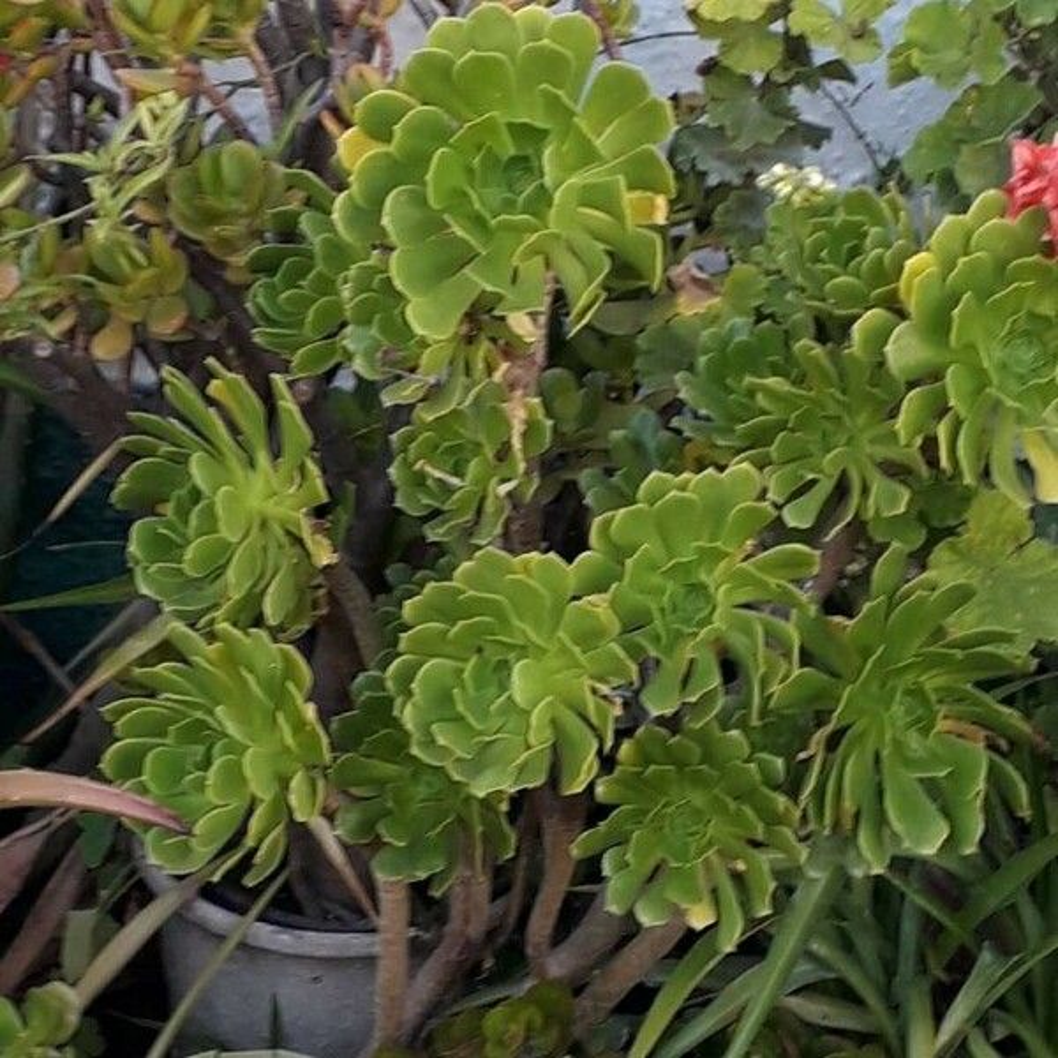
the pot rim depth from viewpoint: 5 ft
the succulent rosette near <907, 718> depth from viewpoint: 5 ft
